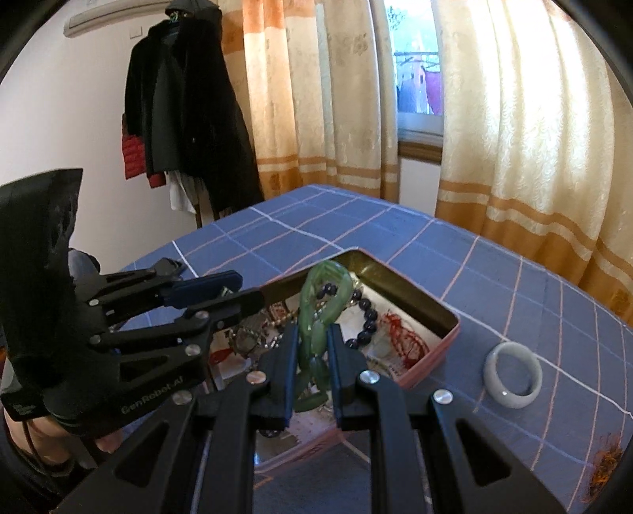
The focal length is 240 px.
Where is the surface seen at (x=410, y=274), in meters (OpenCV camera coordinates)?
(0.130, 0.005, 0.291)

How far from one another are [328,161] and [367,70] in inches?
15.77

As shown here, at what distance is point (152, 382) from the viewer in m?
0.075

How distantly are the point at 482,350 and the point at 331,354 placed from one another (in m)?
0.195

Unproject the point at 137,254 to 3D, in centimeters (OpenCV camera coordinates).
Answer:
(-98.2, -9.2, 113.9)

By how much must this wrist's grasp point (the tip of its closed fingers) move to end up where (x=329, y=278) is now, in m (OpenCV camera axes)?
(0.011, -0.032, 0.010)

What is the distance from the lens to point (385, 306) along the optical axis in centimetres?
24.7

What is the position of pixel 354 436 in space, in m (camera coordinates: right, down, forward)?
(0.034, 0.125, 0.148)

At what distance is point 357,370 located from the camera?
0.084 m

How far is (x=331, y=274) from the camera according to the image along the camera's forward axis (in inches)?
5.42

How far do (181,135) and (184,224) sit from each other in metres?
0.636

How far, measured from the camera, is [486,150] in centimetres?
49.5

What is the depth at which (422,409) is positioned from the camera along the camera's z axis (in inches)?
2.57

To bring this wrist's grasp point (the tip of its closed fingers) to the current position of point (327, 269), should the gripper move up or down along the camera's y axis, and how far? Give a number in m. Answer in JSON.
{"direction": "up", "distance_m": 0.037}

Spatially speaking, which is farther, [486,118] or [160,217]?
[160,217]

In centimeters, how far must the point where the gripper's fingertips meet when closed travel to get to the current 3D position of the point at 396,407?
7.1

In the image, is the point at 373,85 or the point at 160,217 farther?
the point at 160,217

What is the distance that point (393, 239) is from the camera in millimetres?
361

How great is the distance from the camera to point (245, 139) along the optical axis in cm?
97.8

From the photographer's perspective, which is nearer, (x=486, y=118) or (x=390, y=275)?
(x=390, y=275)

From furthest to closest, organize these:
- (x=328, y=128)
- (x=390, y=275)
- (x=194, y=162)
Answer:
(x=194, y=162) → (x=328, y=128) → (x=390, y=275)

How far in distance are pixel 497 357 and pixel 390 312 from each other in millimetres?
126

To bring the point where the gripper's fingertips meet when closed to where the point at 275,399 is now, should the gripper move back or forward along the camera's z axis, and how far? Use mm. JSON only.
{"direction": "back", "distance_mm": 56}

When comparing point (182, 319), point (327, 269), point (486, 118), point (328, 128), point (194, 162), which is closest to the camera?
point (182, 319)

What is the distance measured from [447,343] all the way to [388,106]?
29.92 inches

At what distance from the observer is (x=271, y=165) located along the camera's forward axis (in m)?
1.040

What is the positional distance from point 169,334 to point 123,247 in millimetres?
1373
